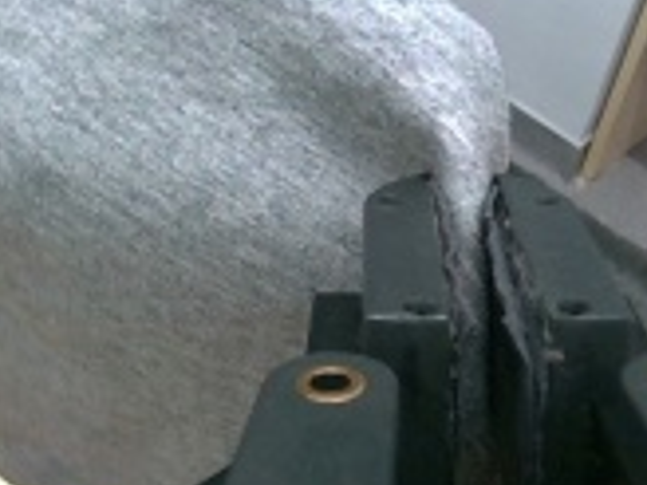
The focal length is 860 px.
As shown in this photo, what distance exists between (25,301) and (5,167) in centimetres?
3.1

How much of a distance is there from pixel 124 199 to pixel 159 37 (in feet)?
0.088

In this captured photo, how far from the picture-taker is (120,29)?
142 mm

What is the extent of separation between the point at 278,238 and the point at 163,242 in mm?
21

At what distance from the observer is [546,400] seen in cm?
7.8

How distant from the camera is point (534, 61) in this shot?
59.05 inches

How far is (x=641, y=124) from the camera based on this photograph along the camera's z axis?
158.5 cm

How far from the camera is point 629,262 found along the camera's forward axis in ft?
4.639

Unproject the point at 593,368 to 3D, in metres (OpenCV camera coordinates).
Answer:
(0.025, 0.011, 0.077)

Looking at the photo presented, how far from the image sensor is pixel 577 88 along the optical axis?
1.457 meters

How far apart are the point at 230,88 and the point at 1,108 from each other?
0.047 m

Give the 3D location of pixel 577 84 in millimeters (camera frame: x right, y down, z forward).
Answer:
(445, -276, 1453)

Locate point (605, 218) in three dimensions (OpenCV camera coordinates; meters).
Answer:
(0.502, -0.042, 1.486)

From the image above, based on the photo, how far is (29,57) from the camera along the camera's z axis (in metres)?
0.149

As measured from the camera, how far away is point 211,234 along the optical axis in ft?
0.454

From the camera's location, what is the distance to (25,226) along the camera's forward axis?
160mm
